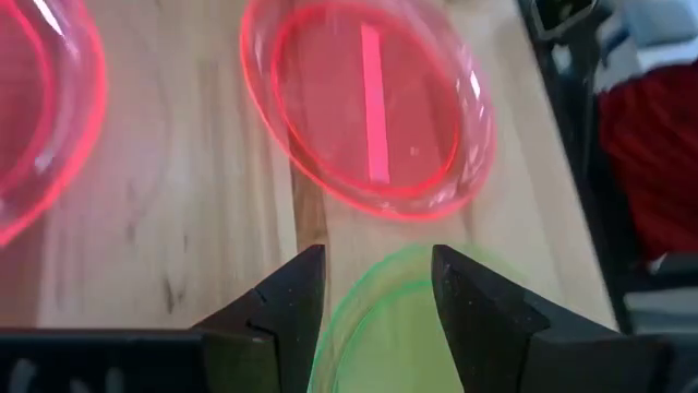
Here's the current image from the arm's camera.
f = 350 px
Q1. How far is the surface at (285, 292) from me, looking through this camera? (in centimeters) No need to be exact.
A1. 7 cm.

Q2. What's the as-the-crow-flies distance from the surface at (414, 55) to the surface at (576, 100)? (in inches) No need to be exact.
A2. 6 in.

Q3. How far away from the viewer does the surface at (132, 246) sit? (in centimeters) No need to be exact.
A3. 13 cm.

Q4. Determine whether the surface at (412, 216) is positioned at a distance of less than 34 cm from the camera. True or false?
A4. True.

